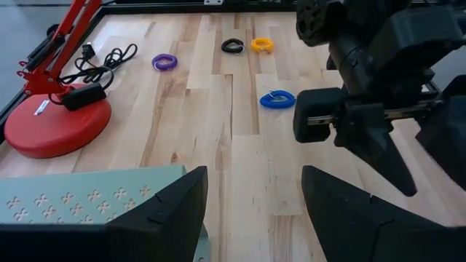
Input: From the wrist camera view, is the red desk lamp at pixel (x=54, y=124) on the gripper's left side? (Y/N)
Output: Y
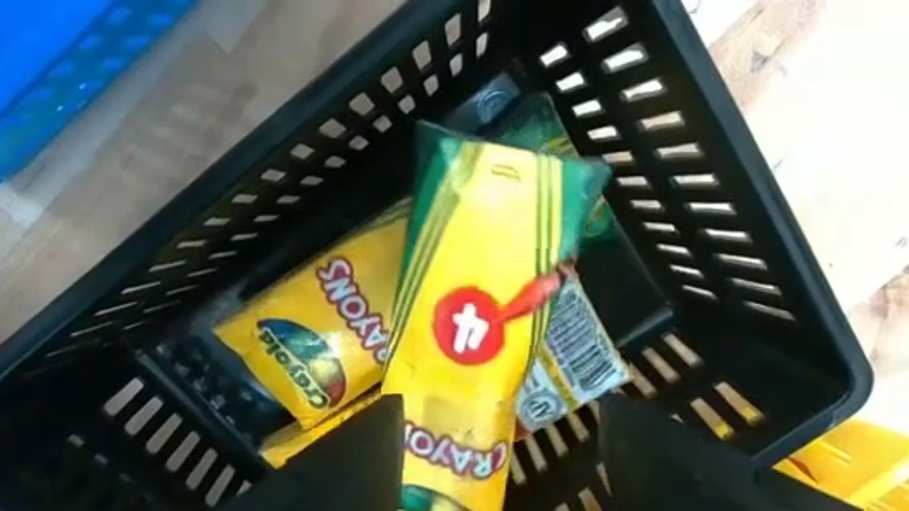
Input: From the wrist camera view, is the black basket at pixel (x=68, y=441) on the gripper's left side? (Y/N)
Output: Y
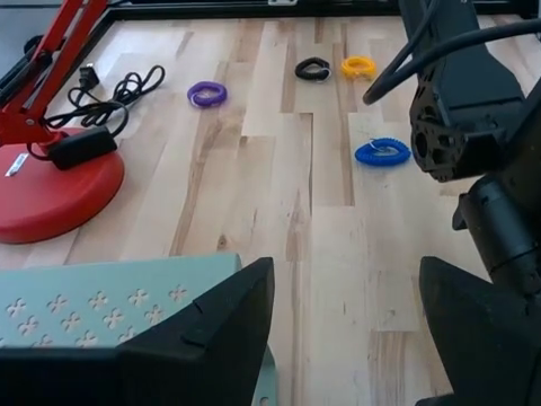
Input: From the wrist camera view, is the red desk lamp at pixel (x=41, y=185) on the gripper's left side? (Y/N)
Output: Y
